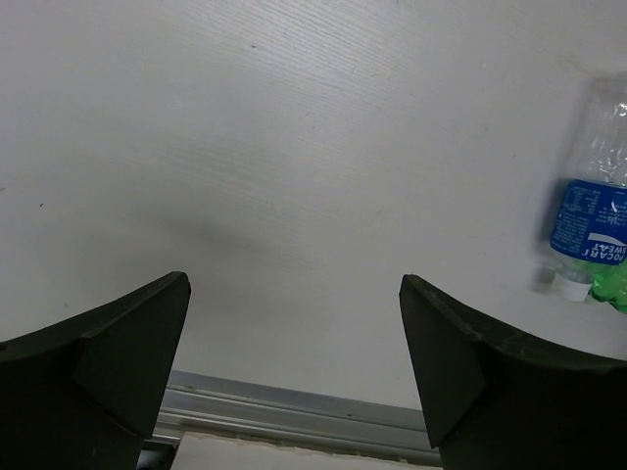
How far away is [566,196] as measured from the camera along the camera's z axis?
35.8 cm

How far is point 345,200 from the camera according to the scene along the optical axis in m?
0.336

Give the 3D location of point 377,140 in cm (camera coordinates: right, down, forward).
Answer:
(6.0, -8.3, 32.4)

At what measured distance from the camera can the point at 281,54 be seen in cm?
28.8

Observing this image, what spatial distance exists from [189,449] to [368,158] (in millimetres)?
340

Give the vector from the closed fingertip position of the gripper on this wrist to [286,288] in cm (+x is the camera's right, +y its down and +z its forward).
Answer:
(-1.3, 2.9, 20.4)

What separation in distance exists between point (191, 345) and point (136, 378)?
0.261 m

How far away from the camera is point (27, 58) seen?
10.26 inches

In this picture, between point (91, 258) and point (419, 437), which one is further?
point (419, 437)

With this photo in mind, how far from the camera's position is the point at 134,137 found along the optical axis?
289 millimetres

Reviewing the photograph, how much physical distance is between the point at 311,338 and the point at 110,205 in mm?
215

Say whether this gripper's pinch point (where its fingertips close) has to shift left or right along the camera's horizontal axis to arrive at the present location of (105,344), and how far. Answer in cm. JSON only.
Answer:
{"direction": "left", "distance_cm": 4.3}

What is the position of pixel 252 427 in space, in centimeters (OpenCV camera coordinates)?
(-5.7, 19.9, 40.2)

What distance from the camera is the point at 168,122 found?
290 millimetres

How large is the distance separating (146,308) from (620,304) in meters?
0.441

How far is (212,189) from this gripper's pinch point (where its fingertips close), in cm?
18.6

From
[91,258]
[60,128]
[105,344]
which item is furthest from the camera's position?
[91,258]

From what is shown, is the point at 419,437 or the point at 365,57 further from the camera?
the point at 419,437

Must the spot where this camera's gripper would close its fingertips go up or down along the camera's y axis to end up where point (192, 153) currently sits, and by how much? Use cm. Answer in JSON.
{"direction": "up", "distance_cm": 8.4}

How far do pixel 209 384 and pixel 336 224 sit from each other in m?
0.200

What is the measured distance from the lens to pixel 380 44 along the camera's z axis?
0.299 m

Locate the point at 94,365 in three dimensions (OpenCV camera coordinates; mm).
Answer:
(-49, 29, 87)

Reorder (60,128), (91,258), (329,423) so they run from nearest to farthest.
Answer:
1. (60,128)
2. (91,258)
3. (329,423)

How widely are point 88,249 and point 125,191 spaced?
58mm

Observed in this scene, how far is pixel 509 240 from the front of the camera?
0.382 meters

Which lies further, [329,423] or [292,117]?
[329,423]

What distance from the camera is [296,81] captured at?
297 mm
